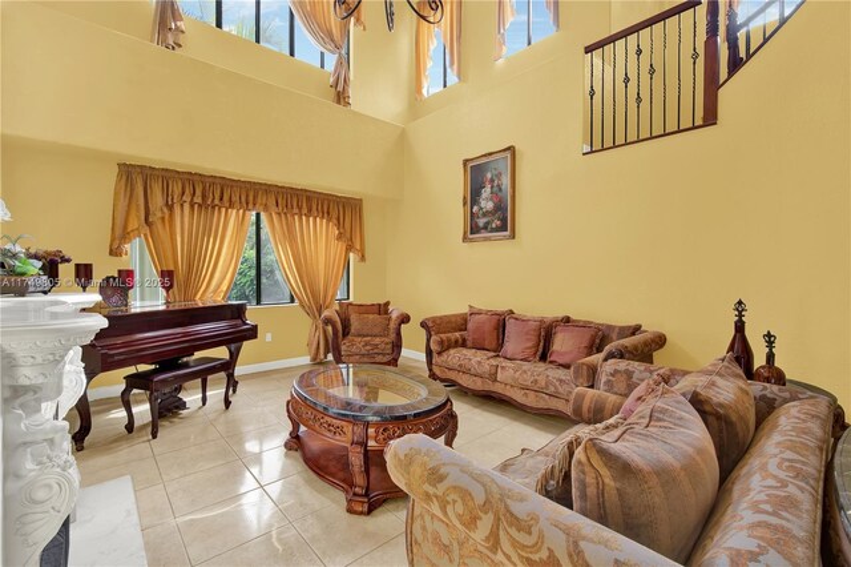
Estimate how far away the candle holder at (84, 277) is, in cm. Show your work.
Opposite edges: (83, 263), (83, 292)
True span ≈ 22.9 cm
Span in pixels = 292 - 263 = 29 px
Focal length ≈ 380 px
Depth = focal length * true span / span in pixels = 380 * 22.9 / 29 = 300.1 cm
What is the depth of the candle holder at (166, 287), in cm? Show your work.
Opposite edges: (166, 269), (166, 302)
True span ≈ 32.4 cm
Span in pixels = 302 - 269 = 33 px
Depth = focal length * true span / span in pixels = 380 * 32.4 / 33 = 373.1 cm
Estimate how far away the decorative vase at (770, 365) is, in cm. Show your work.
Opposite edges: (770, 330), (760, 382)
True span ≈ 26.5 cm
Span in pixels = sqrt((770 - 760)^2 + (382 - 330)^2) = 53 px
Depth = focal length * true span / span in pixels = 380 * 26.5 / 53 = 190.0 cm
